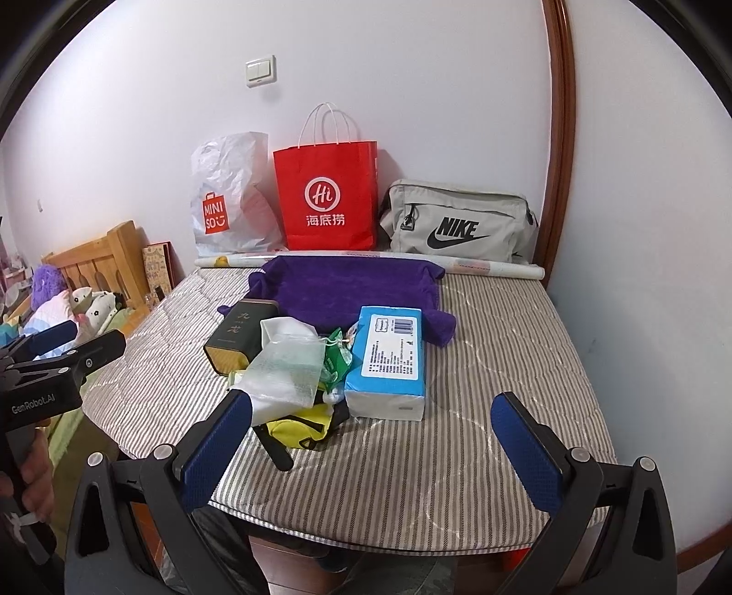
1. From the viewpoint of the camera, is the blue tissue pack seen at column 384, row 383 to the right or left of the white plastic bag seen at column 232, row 219?
Right.
2. In terms of width, is the blue tissue pack seen at column 384, row 383 smaller than 50 mm?
No.
3. For the blue tissue pack seen at column 384, row 383 to reach the purple towel seen at column 324, row 292, which depth direction relative to the camera is needed: farther or closer?
Farther.
4. In this photo, which way must the red paper bag seen at column 326, row 184 travel vertically to reach the purple towel seen at column 324, row 292: up or down?
Down.
